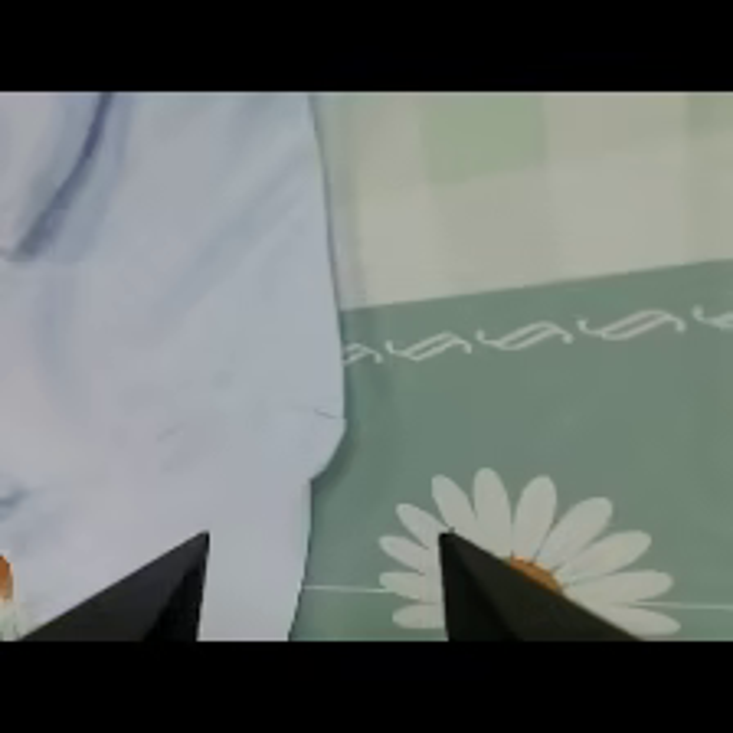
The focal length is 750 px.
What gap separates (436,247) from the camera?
27.2 cm

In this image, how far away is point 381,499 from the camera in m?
0.327

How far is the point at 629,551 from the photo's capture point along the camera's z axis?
29.1 centimetres

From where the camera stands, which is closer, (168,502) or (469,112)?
(469,112)

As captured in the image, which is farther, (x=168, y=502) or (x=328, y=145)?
(x=168, y=502)

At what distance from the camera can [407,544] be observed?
332 millimetres

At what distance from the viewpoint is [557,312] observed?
0.265 metres

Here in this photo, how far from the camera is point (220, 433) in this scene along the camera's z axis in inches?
13.70

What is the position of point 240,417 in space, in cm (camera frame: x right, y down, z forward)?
(-3.5, 0.4, 33.9)

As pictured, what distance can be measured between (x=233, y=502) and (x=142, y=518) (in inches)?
2.41

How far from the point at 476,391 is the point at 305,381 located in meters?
0.072

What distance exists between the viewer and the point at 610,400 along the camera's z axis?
0.270 meters

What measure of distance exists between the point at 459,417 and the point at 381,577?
3.69 inches

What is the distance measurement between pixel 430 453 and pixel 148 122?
6.82 inches

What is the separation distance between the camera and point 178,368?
0.342 m

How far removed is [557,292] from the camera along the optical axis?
0.262 m

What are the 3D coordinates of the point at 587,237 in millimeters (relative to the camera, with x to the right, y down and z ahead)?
(90, -57, 251)

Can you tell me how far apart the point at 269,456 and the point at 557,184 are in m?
0.168

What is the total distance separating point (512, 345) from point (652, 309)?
0.048 metres

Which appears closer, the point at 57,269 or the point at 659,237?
the point at 659,237

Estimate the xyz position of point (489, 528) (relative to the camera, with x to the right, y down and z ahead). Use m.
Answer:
(0.071, 0.050, 0.311)
